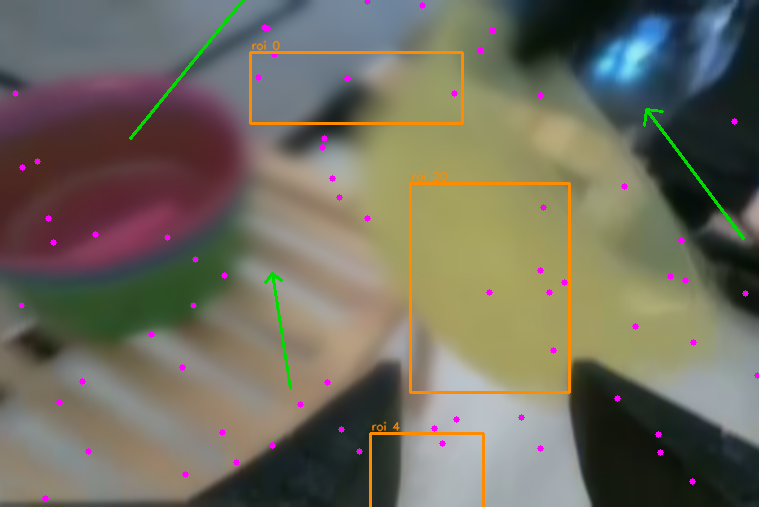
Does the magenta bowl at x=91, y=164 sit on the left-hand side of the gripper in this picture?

Yes

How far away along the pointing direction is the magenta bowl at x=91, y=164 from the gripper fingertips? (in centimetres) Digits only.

17.4

